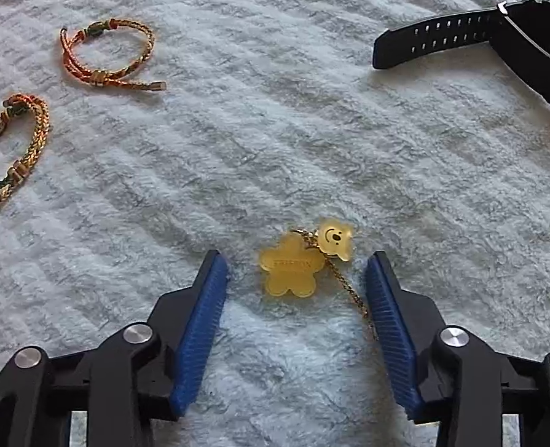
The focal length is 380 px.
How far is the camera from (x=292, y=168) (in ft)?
0.439

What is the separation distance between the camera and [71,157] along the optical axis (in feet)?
0.459

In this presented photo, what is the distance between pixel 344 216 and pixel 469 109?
0.259 feet

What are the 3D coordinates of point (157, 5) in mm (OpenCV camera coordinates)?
(-70, -123, 184)

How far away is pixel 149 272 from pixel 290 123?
76 millimetres

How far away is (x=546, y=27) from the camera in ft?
0.493

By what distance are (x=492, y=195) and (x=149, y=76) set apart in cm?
15.5

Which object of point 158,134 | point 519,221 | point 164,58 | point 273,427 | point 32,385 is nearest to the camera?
point 32,385

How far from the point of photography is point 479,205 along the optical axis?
0.125m

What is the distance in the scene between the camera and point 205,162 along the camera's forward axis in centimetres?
13.6

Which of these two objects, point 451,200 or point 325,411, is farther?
point 451,200

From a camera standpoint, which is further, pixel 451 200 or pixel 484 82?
pixel 484 82

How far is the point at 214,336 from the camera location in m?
0.109

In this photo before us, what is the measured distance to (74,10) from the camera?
0.190 metres

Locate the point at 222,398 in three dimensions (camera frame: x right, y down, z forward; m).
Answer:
(-0.016, 0.051, 0.102)

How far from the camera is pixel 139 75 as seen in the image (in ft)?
0.517

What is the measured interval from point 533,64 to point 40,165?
0.232 metres

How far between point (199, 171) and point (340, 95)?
65 millimetres

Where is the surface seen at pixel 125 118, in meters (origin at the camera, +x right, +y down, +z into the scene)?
(-0.064, -0.042, 0.146)

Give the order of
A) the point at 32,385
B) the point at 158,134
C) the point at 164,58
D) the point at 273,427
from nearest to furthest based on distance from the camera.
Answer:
1. the point at 32,385
2. the point at 273,427
3. the point at 158,134
4. the point at 164,58

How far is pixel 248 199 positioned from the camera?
0.129m

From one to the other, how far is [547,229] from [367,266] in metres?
0.077

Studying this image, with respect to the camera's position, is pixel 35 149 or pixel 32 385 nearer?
pixel 32 385
